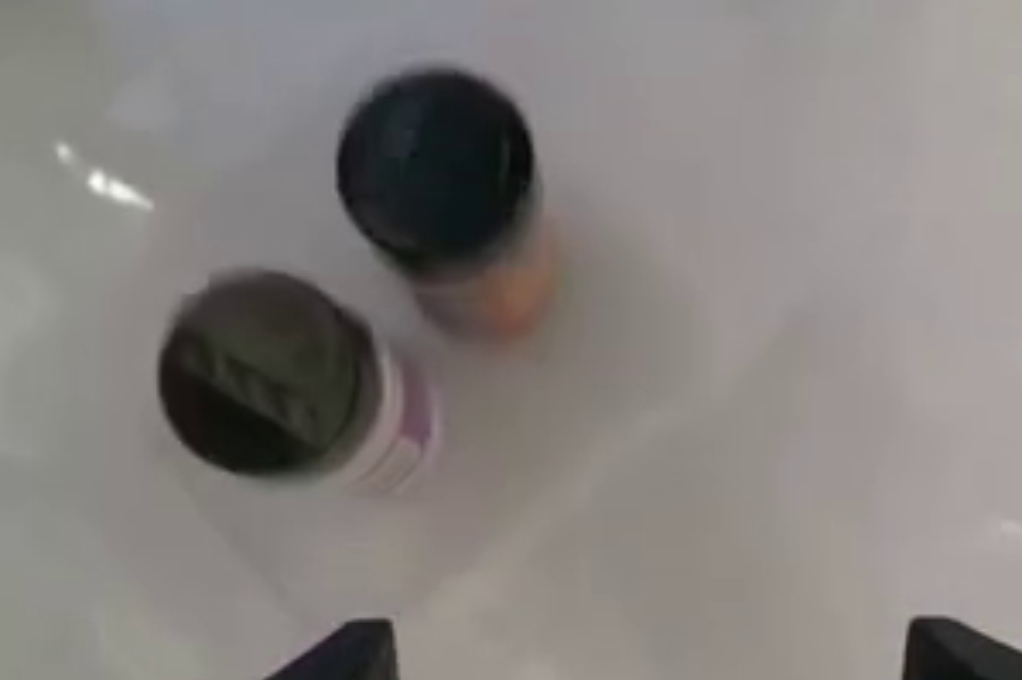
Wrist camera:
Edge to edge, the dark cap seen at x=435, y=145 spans 4.2 cm.
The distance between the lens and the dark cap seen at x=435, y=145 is 24.6 cm.
